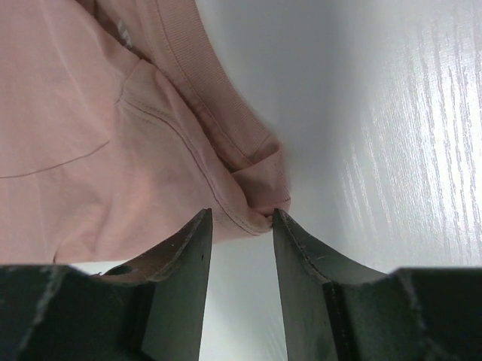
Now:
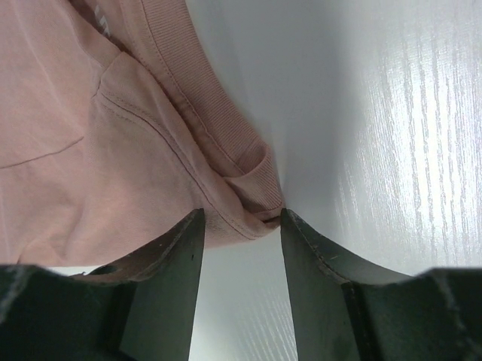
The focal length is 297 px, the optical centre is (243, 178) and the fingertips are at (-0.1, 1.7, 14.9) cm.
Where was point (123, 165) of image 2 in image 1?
[147, 164]
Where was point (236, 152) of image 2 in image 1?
[250, 150]
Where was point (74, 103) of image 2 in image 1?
[101, 109]
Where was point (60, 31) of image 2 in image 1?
[88, 46]
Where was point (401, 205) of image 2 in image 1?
[410, 196]
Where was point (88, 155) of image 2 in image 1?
[114, 156]
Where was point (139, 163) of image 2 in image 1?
[161, 162]
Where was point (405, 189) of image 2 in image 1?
[414, 179]
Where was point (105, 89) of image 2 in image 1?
[128, 95]
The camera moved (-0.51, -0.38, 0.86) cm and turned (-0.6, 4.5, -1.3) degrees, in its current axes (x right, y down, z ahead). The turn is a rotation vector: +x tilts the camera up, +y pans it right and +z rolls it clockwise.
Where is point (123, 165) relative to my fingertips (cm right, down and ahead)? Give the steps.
In image 1: (147, 164)
Lens distortion: small
With the camera's turn undone = (147, 164) rotated by (0.6, -4.5, 1.3) degrees = (121, 158)
Parallax in y = 158 - 165 = -7 px, too small to triangulate
Depth by eye ~ 15.9 cm
Right of the camera = (x - centre x) * depth / focal length = (123 - 243) * 15.9 / 297 = -6.4 cm
Down from the camera = (y - centre y) * depth / focal length = (165 - 178) * 15.9 / 297 = -0.7 cm
From the fingertips = (right, down, depth) - fingertips = (-6.4, -0.7, 15.9) - (-0.1, 1.7, 14.9) = (-6.3, -2.4, 1.0) cm
Between the fingers? no
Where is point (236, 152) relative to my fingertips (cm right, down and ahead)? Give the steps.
In image 1: (250, 150)
Lens distortion: small
With the camera's turn undone = (250, 150) rotated by (0.6, -4.5, 1.3) degrees = (227, 147)
Parallax in x = 227 - 236 = -9 px, too small to triangulate
Depth by eye ~ 14.6 cm
Right of the camera = (x - centre x) * depth / focal length = (236 - 243) * 14.6 / 297 = -0.3 cm
Down from the camera = (y - centre y) * depth / focal length = (152 - 178) * 14.6 / 297 = -1.3 cm
From the fingertips = (right, down, depth) - fingertips = (-0.3, -1.3, 14.6) - (-0.1, 1.7, 14.9) = (-0.2, -3.0, -0.3) cm
Between the fingers? no
